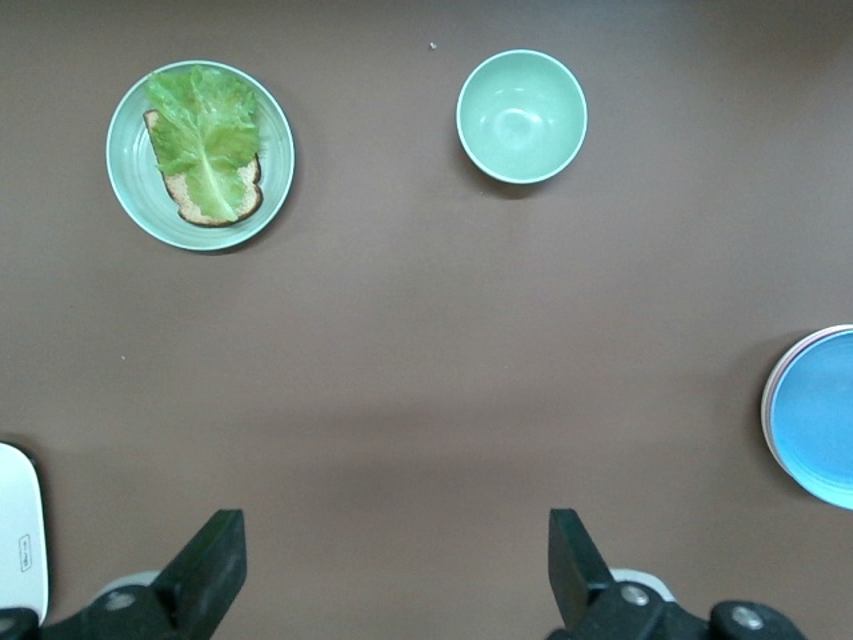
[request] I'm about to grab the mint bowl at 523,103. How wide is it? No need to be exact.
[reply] ~0.13 m
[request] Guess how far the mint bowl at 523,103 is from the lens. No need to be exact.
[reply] ~0.56 m
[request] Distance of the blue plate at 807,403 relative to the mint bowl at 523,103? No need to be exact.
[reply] ~0.47 m
